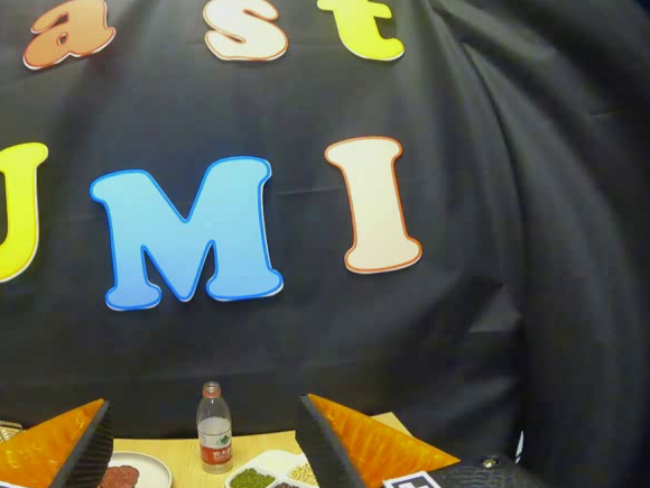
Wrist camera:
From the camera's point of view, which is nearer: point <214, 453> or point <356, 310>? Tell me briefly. It looks like point <214, 453> is nearer.
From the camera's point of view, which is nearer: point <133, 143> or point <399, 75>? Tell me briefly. It looks like point <133, 143> is nearer.
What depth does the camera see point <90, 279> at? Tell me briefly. That's 56.1 cm.
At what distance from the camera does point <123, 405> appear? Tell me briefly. Its depth is about 58.8 cm.
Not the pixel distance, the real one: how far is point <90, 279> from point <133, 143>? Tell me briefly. Roughly 31.3 cm in a straight line.
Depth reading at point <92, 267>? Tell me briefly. Approximately 56.1 cm.
